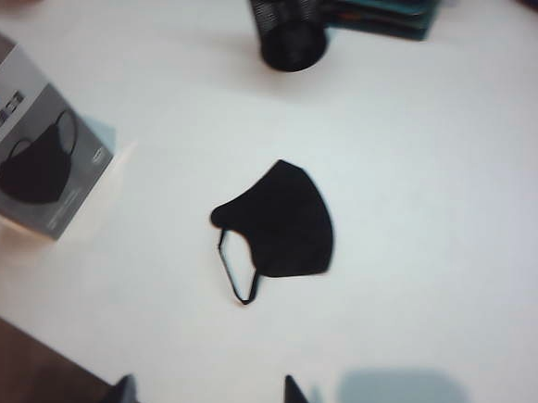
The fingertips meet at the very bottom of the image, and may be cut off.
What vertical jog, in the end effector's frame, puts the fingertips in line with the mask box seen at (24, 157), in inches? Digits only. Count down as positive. 2.9
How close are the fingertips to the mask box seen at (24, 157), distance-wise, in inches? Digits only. 14.6
